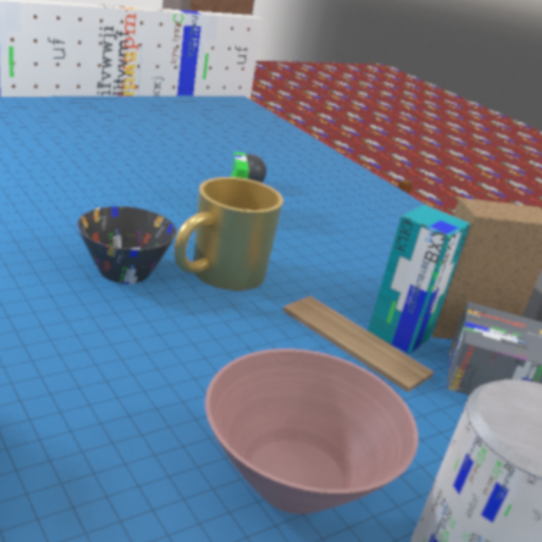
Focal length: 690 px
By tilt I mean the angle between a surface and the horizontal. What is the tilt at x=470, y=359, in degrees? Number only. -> 90
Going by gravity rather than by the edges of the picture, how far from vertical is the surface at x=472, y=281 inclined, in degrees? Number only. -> 0
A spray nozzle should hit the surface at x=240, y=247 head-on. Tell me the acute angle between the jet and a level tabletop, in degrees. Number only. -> 2
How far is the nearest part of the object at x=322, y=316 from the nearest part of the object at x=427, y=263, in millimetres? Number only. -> 5
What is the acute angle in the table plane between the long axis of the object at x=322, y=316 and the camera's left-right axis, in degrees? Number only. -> 44
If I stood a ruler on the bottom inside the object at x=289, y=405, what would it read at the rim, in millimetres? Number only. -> 48
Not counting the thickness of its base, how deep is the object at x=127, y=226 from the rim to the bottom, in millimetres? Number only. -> 34
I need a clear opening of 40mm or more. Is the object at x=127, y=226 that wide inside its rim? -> Yes.
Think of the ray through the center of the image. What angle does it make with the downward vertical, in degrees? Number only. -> 62
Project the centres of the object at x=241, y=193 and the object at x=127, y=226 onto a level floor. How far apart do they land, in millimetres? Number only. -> 95
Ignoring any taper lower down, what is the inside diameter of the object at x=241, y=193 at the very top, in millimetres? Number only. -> 66
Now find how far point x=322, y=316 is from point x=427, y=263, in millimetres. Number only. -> 104
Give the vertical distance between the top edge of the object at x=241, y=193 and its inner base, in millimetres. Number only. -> 74
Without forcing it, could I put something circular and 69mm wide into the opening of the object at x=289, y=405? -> Yes.
